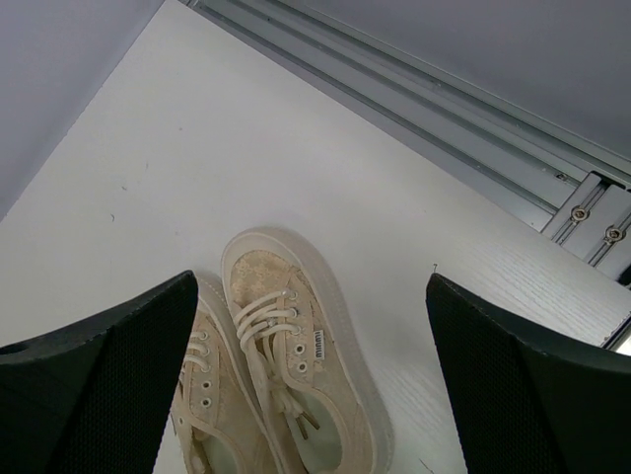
am i right that the surface at (x=320, y=111) is further from camera than the surface at (x=49, y=279)
Write 1 for yes and 0 for no.
0
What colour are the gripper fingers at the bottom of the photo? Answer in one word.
Black
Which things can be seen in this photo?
A pair of lace-up shoes, a pale flat surface, a metal rail and two dark gripper fingers are in view.
i need the depth for the surface at (x=420, y=31)
(in cm) Round it. Tell me briefly.
Roughly 39cm from the viewpoint.
what is the distance from camera to the surface at (x=29, y=258) minus the distance to the shoes at (x=286, y=365)
(in cm) Round it. Tell me briefly.
Close to 26cm.
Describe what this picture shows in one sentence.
A gripper with two dark fingers is held above a pale surface where a pair of beige lace-up shoes sits side by side, with a metal rail along the upper right.
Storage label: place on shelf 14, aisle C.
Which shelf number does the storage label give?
The label gives shelf 14.
